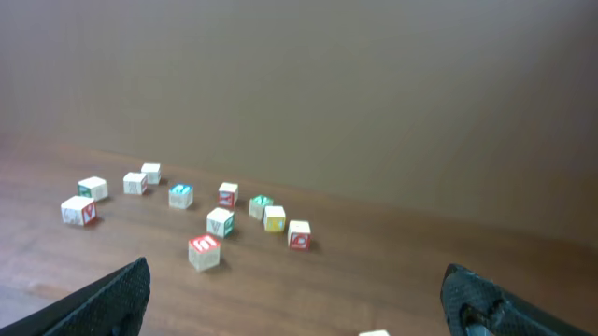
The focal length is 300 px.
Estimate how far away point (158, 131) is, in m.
0.663
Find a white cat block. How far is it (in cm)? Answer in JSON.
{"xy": [79, 213], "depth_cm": 42.8}
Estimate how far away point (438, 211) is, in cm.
61.9
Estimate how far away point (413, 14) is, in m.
0.513
